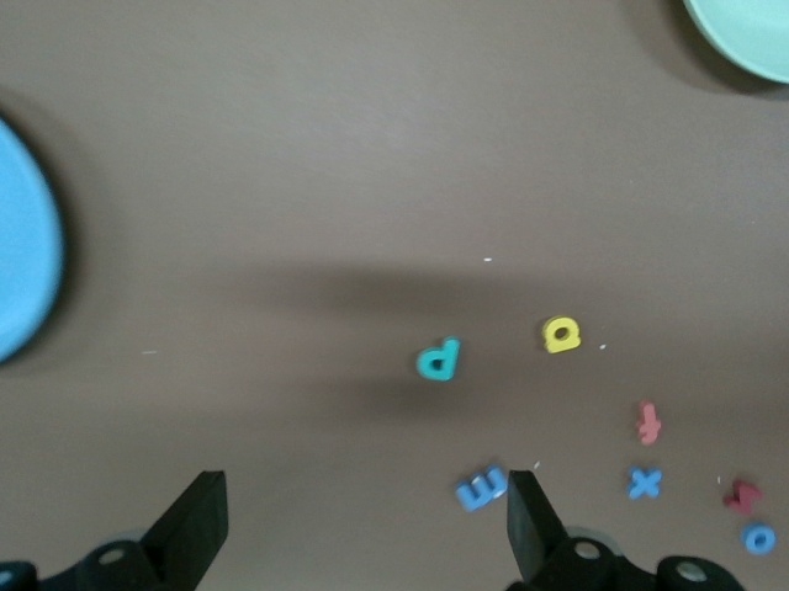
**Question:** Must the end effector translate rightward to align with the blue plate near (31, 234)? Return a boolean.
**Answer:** false

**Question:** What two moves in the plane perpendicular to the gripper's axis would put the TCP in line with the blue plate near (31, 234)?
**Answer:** 9.0 inches left and 3.6 inches up

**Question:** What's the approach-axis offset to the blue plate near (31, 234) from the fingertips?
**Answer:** 5.9 inches

